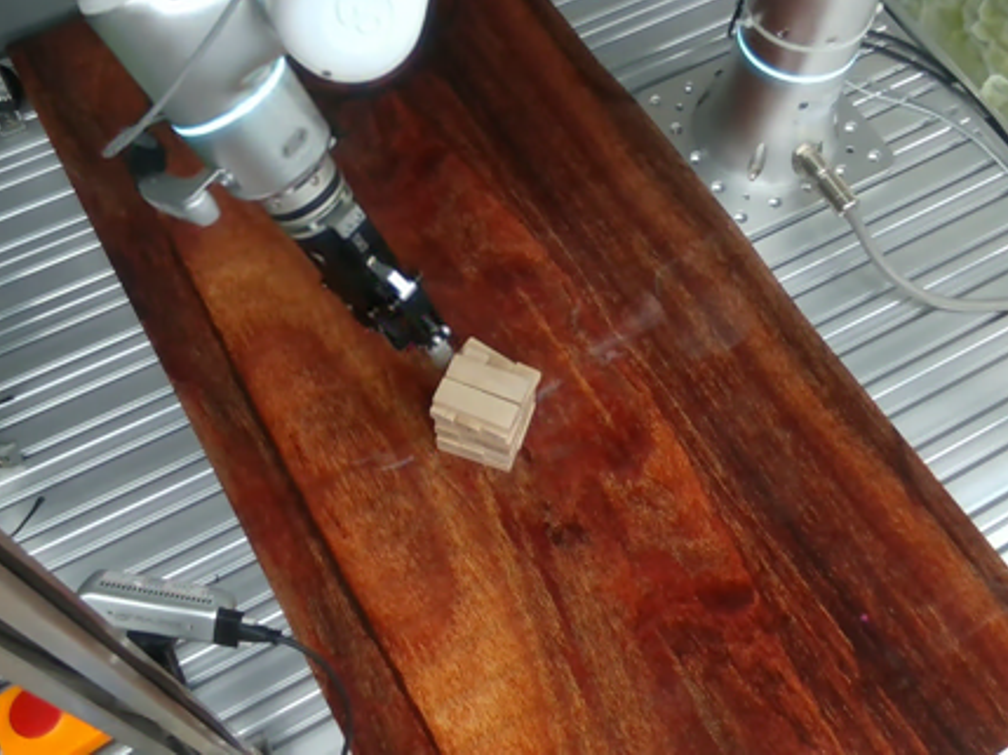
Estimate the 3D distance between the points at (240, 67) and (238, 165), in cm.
7.8
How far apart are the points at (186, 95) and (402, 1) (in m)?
0.196
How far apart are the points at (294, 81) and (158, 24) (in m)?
0.126
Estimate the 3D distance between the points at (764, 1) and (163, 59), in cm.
56.5
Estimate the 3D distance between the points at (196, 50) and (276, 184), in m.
0.121
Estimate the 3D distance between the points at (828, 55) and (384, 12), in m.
0.531
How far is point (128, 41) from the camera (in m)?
0.754
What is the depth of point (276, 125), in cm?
81.8
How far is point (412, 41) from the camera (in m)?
0.707
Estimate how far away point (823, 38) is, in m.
1.025
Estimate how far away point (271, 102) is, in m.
0.816
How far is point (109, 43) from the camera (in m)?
0.767
